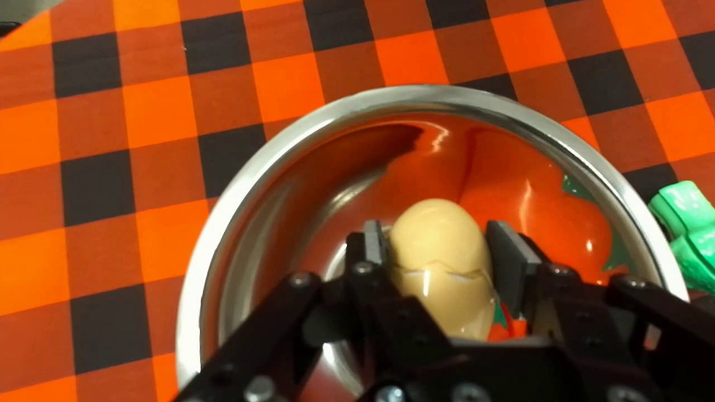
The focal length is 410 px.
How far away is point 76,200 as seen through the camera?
24.8 centimetres

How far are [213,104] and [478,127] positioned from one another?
0.169 m

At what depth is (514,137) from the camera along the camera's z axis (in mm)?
183

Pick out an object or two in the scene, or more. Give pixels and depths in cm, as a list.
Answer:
- silver bowl (189, 312): 16.5 cm

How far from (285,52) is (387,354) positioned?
231mm

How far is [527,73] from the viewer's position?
27.3cm

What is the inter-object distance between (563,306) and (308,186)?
12.5 centimetres

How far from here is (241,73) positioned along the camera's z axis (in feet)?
0.879

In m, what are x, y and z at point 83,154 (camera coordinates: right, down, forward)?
(-0.170, -0.029, 0.254)

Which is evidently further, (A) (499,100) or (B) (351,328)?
(A) (499,100)

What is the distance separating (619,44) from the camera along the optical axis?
28.0 centimetres

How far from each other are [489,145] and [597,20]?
6.86 inches

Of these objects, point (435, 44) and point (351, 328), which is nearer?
point (351, 328)

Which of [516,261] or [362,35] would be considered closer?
[516,261]

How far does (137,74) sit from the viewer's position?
0.873ft

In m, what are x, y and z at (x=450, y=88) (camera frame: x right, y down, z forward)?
(0.042, -0.051, 0.184)

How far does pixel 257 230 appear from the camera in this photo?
187 mm

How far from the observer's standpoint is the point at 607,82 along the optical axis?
0.274 meters
